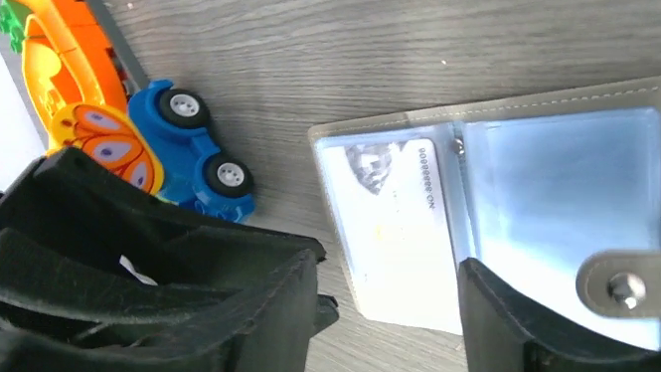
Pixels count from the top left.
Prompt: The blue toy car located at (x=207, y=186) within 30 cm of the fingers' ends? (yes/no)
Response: Yes

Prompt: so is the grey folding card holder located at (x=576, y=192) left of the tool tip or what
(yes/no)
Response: No

